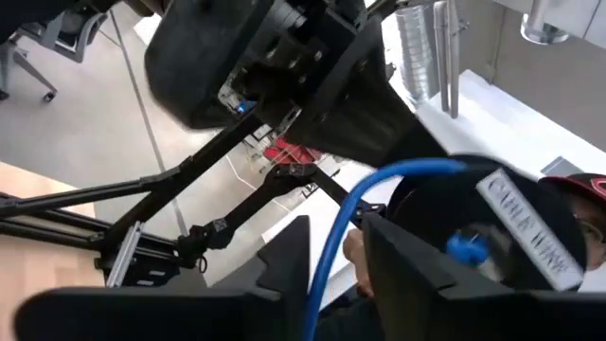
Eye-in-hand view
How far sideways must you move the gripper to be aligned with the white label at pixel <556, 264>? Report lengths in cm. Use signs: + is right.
7.8
